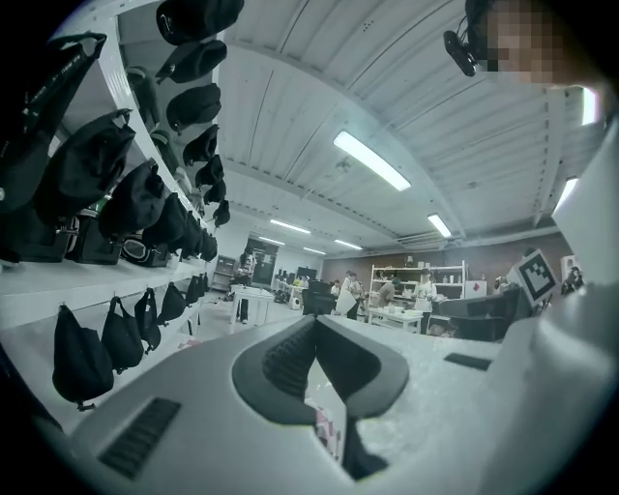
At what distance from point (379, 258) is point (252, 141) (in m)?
4.962

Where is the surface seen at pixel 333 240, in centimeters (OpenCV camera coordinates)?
(75.5, -15.5, 490.4)

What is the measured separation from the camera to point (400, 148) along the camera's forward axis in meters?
1.288

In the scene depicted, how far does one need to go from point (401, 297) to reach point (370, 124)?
4.310 m

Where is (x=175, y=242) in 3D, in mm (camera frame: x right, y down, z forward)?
(-693, -13, 587)

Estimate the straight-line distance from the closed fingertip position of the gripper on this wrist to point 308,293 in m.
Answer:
2.077

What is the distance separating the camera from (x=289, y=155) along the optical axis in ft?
6.626

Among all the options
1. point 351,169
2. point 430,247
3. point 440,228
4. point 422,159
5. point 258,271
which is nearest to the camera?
point 422,159

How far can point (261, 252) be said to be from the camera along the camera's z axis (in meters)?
4.876

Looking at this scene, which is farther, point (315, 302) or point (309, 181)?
point (309, 181)

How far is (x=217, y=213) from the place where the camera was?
52.45 inches

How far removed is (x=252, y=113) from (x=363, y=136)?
137.7cm

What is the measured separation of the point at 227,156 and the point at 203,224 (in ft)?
6.135

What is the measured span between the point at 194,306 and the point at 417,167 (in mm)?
3050

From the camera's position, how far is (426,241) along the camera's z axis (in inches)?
141.14

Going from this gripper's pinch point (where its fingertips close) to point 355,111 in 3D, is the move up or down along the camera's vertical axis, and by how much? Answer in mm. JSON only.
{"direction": "up", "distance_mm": 1328}

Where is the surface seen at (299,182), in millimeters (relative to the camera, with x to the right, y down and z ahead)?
(-223, -1204, 2661)

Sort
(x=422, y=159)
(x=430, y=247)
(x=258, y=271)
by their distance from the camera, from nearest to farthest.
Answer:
(x=422, y=159) < (x=430, y=247) < (x=258, y=271)

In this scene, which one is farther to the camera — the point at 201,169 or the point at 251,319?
the point at 251,319

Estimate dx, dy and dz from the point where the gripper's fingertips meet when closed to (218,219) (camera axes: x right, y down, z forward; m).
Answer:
(-1.097, -0.345, 1.419)

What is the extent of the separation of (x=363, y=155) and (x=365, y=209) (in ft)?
6.291

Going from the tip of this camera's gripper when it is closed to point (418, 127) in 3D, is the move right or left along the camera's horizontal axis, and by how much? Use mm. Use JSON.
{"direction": "right", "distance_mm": 1168}

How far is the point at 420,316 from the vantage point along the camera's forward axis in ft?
6.232

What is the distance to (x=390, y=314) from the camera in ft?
6.687

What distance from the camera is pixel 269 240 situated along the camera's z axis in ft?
16.221

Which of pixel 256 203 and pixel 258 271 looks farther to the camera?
pixel 258 271

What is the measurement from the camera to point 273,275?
498.5 centimetres
